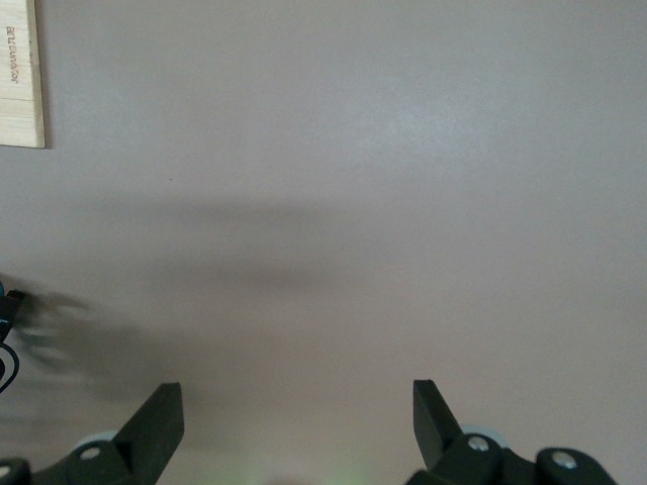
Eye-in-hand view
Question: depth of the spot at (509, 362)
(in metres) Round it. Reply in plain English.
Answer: Seen from the camera, the spot at (509, 362) lies at a depth of 0.60 metres.

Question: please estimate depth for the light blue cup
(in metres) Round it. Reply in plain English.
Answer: I don't see the light blue cup anywhere in the frame.

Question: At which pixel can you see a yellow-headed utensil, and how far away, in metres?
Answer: I don't see the yellow-headed utensil anywhere in the frame.

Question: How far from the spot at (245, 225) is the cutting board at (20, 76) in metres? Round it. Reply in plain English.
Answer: The direct distance between the cutting board at (20, 76) and the spot at (245, 225) works out to 0.37 metres.

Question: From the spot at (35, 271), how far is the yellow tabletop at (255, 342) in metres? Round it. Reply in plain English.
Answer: This image doesn't seem to have a yellow tabletop in it.

